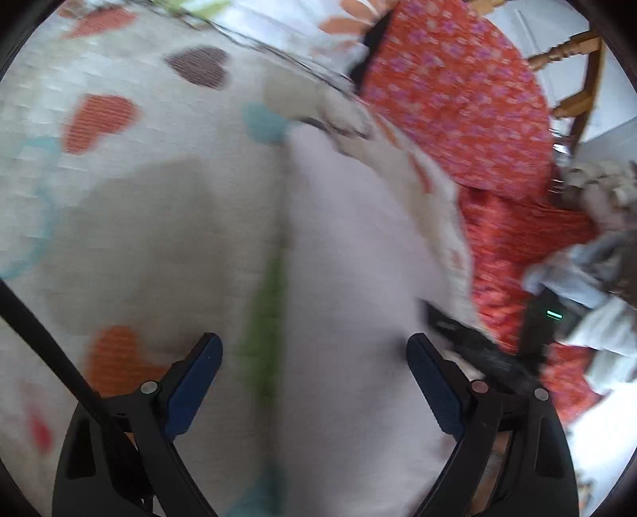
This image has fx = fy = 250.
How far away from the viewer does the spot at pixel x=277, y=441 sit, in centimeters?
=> 11.4 centimeters
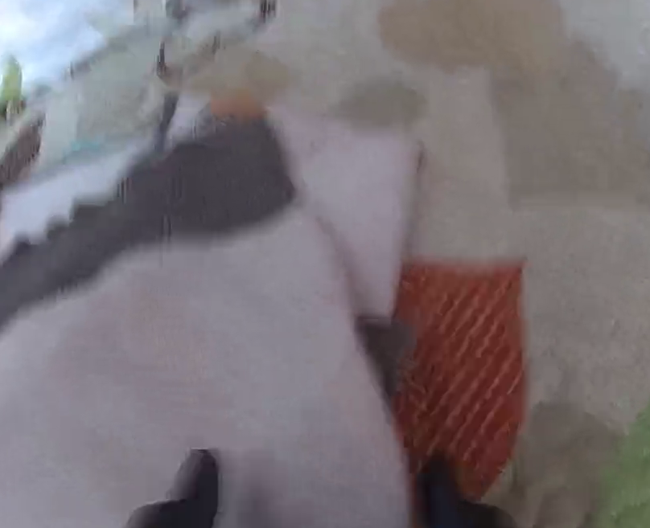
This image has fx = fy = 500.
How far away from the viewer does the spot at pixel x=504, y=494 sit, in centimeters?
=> 12.5 centimeters
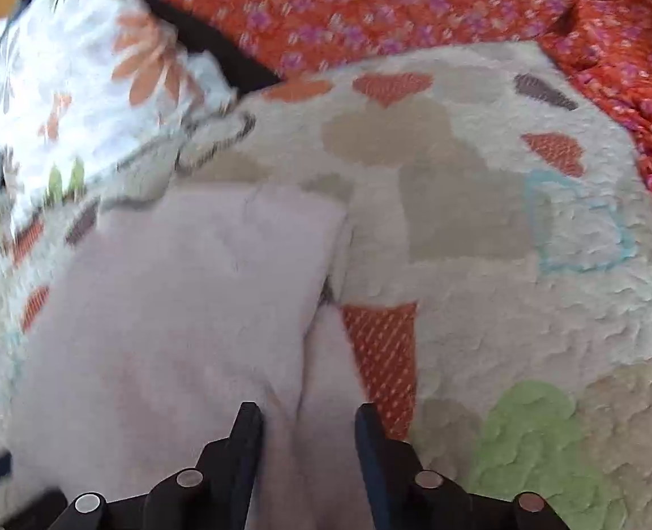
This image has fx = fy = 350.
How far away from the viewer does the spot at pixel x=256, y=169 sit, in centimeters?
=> 29.5 centimeters
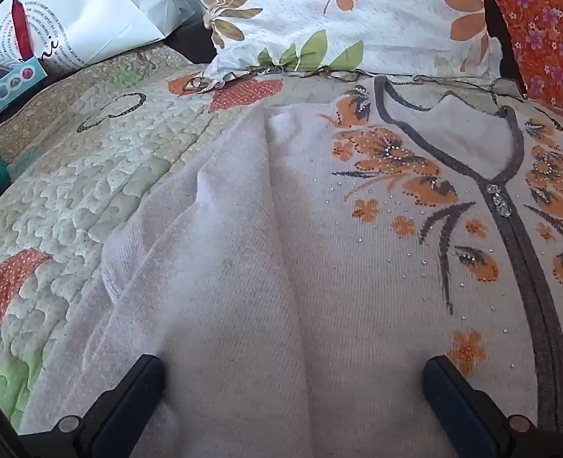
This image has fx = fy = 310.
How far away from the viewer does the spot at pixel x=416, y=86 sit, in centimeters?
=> 30.8 centimeters
